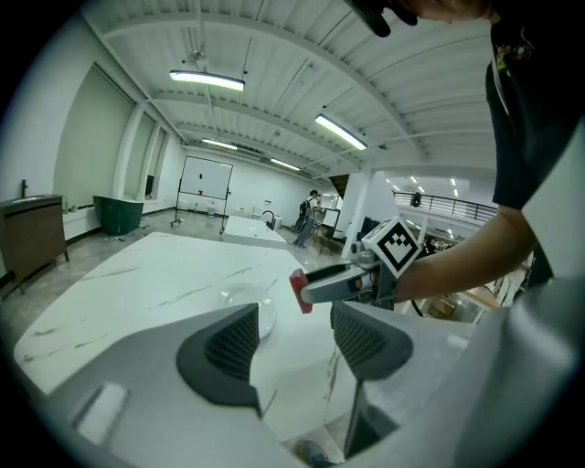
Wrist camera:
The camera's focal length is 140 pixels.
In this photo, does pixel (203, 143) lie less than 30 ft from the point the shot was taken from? Yep
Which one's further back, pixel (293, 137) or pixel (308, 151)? pixel (308, 151)
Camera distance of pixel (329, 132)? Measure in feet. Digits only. 8.9
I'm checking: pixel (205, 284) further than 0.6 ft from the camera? Yep
